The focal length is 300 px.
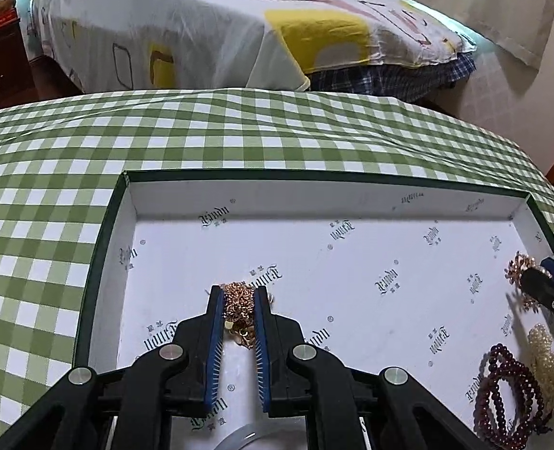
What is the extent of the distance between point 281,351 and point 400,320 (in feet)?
0.315

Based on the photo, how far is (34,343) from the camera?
102 mm

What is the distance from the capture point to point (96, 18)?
19.14 inches

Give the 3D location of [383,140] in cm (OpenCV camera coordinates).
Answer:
(10.5, -8.1, 26.5)

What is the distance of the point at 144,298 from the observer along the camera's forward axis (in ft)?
0.428

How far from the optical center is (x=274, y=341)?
0.082 m

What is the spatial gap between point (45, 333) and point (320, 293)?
5.74 inches

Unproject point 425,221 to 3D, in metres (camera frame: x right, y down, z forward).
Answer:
(0.108, -0.002, 0.195)

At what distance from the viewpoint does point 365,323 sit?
5.62 inches

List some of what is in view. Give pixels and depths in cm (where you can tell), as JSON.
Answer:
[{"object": "gold chain", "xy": [238, 299]}, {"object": "white box", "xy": [335, 196], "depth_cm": 16.9}]

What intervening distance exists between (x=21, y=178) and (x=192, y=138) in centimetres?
14.2

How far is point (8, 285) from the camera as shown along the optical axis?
0.377 ft

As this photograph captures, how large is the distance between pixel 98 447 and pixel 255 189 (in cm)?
13.7

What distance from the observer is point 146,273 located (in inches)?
5.48

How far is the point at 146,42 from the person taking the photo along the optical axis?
40.9cm

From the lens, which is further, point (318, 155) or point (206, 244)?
point (318, 155)

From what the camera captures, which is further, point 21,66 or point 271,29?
point 21,66

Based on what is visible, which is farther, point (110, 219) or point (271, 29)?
point (271, 29)
